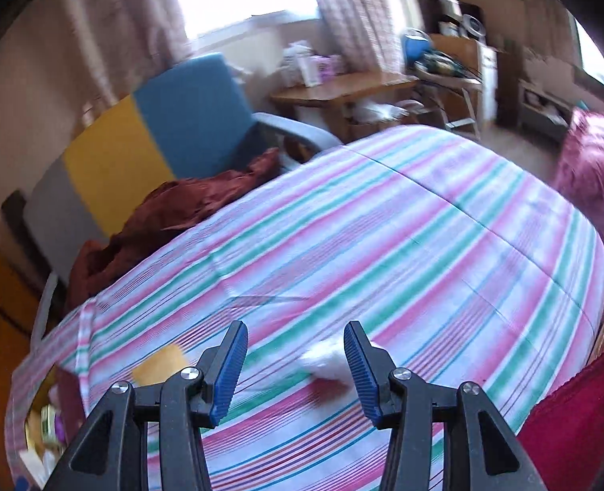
Please determine how far apart the spot at <106, 156> and the spot at <211, 129> are. (in centimeters) Round it. Answer in JSON.
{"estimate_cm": 42}
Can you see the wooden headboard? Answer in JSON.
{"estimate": false}
